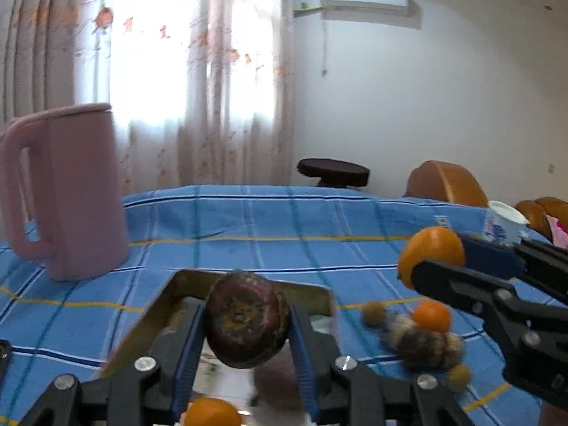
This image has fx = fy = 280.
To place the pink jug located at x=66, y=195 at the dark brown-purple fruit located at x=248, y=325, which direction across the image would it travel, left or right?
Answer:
right
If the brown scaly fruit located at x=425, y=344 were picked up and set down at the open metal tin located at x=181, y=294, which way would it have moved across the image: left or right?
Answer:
left
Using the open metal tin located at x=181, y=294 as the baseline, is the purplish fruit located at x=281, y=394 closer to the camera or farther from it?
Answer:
closer
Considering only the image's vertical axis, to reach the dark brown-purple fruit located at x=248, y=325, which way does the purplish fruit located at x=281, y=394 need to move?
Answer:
up
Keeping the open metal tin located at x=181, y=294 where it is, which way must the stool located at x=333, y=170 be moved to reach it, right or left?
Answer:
left
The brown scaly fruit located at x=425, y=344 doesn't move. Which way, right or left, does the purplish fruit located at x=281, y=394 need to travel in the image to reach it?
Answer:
right
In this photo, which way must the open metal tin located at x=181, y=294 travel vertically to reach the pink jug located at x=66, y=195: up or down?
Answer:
up
